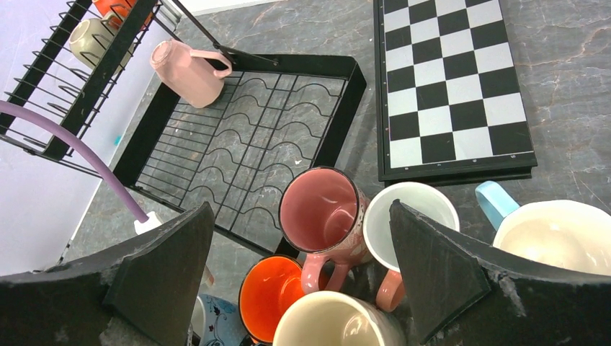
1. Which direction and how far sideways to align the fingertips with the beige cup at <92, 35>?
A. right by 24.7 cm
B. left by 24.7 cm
B
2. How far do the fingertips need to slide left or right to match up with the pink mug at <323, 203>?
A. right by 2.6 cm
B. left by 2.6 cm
A
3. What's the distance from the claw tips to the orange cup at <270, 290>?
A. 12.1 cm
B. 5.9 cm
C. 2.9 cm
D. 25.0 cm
D
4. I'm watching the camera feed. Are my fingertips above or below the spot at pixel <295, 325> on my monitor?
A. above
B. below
A
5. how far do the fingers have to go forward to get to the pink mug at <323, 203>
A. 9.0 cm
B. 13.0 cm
B
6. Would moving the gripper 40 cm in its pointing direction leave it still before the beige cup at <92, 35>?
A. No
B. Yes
A
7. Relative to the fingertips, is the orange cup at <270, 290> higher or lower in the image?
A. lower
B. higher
A
